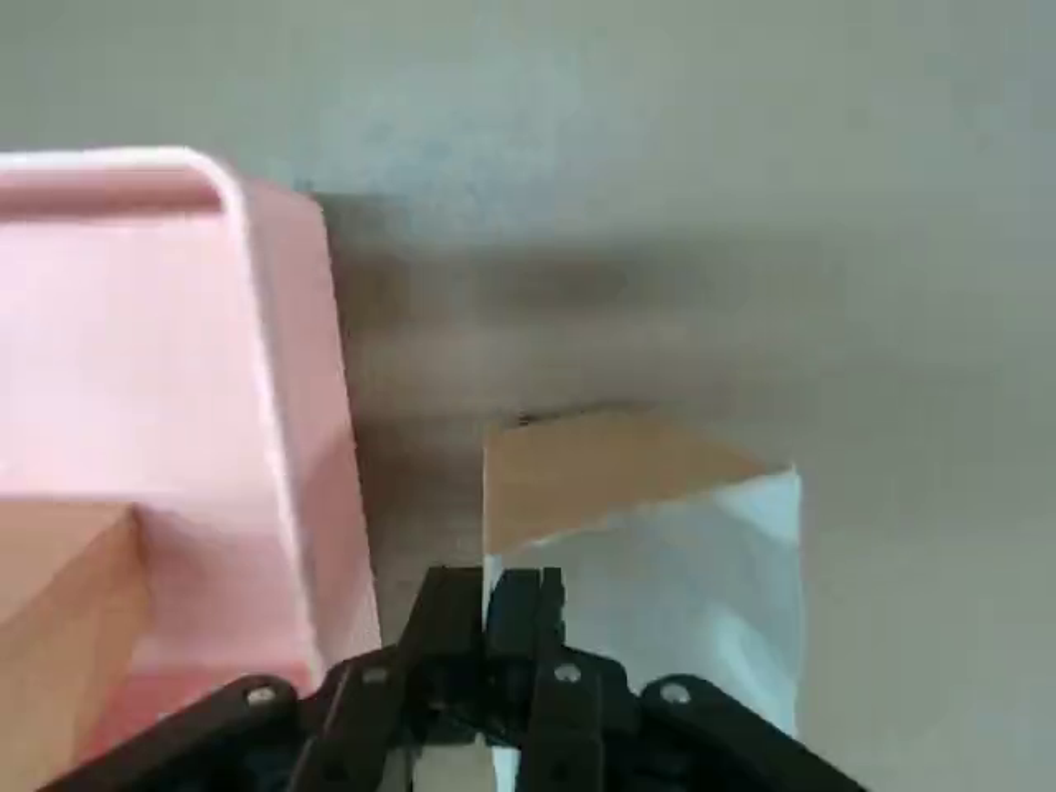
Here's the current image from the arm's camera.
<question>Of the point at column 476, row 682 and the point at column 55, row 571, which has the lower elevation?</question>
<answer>the point at column 55, row 571</answer>
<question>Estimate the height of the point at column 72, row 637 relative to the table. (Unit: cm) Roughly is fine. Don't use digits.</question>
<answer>six centimetres</answer>
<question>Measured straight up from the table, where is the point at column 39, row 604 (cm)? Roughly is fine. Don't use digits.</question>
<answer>seven centimetres</answer>
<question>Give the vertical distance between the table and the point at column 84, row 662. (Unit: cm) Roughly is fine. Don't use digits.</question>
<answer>six centimetres</answer>
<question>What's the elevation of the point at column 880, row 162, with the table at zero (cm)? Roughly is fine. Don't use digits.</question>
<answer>zero centimetres</answer>
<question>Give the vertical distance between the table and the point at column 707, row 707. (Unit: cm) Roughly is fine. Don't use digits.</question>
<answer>nineteen centimetres</answer>
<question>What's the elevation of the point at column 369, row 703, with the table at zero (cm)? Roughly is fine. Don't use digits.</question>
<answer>nineteen centimetres</answer>
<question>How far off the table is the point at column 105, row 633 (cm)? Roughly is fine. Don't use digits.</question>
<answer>four centimetres</answer>
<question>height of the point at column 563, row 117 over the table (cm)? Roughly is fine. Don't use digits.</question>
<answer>zero centimetres</answer>
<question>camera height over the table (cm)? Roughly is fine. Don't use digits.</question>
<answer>twenty-six centimetres</answer>
